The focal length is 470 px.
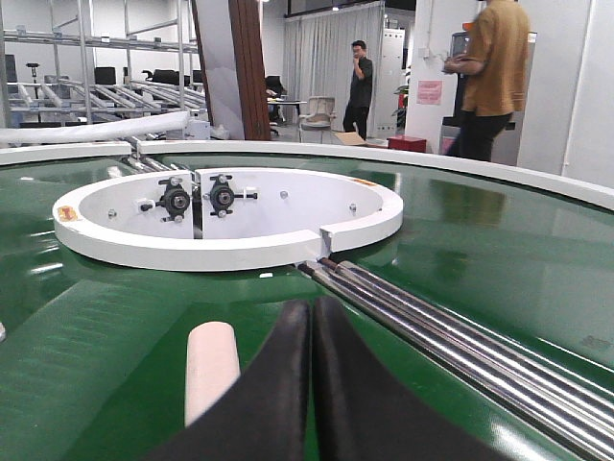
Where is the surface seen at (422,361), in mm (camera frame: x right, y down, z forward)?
(111, 145, 468)

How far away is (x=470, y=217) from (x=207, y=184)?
61.0cm

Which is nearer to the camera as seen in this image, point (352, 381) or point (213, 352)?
point (352, 381)

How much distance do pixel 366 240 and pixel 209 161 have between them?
0.92m

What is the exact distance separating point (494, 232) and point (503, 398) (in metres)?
0.52

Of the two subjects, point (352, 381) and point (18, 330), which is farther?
point (18, 330)

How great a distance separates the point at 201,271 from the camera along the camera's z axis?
25.26 inches

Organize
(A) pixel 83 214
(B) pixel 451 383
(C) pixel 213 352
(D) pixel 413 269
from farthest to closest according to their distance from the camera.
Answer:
(A) pixel 83 214, (D) pixel 413 269, (B) pixel 451 383, (C) pixel 213 352

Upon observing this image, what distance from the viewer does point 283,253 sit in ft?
2.19

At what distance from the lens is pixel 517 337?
1.718 ft

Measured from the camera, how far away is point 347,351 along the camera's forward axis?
0.331 ft

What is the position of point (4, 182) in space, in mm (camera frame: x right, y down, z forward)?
(-723, -74, 1132)

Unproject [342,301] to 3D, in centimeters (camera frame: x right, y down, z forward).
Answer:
(4.2, 10.9, 59.5)

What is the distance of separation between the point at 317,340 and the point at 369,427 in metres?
0.03

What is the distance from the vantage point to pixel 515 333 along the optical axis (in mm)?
530

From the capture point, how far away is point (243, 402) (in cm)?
7.8

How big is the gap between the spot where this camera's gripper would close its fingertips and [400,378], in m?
0.35

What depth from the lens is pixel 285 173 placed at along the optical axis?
119.8 centimetres

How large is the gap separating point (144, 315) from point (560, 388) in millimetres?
426

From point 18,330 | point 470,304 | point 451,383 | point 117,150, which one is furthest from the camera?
point 117,150

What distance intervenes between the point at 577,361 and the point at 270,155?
4.570ft

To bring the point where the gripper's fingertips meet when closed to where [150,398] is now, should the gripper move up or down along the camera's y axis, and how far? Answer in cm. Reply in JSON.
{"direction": "down", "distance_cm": 12.4}

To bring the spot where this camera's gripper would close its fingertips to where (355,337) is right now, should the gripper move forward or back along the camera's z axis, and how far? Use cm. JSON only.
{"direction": "forward", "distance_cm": 4.7}

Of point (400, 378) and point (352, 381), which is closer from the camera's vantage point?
point (352, 381)

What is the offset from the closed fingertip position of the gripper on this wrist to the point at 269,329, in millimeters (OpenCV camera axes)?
(-44, 96, 396)

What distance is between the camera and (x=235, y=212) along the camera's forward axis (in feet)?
3.92

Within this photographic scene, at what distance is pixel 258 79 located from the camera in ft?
6.99
